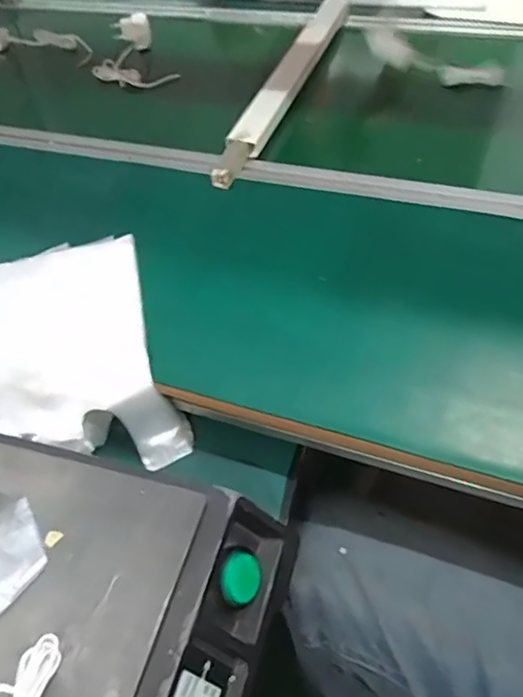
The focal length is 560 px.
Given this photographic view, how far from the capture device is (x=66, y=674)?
0.344 m

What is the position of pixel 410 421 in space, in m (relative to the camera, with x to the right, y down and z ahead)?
(0.117, 0.057, 0.447)

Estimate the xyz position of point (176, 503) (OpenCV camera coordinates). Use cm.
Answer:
(-6.2, 11.3, 41.1)

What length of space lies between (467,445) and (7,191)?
0.673m

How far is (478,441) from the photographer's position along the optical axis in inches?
17.03

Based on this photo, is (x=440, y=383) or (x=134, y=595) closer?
(x=134, y=595)

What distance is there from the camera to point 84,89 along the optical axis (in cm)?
88.7

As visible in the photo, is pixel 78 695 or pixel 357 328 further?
pixel 357 328

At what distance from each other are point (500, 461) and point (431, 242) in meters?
0.264

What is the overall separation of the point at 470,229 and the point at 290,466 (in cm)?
31.0

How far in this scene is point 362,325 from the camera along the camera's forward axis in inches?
20.32

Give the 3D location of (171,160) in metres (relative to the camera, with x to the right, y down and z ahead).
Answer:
(-0.112, -0.232, 0.693)

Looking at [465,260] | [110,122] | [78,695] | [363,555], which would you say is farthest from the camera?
[110,122]

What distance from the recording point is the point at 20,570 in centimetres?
38.3

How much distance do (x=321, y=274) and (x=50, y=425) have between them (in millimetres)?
293

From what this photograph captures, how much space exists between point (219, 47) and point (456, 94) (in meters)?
0.434

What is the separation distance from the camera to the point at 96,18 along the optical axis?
1093 millimetres

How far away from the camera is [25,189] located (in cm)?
76.1

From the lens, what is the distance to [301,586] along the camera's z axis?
0.541m

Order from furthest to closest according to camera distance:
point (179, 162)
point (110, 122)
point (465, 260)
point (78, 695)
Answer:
point (110, 122) > point (179, 162) > point (465, 260) > point (78, 695)

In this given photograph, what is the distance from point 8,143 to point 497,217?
2.098ft

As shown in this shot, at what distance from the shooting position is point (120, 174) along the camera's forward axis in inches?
27.84

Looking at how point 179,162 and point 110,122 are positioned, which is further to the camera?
point 110,122
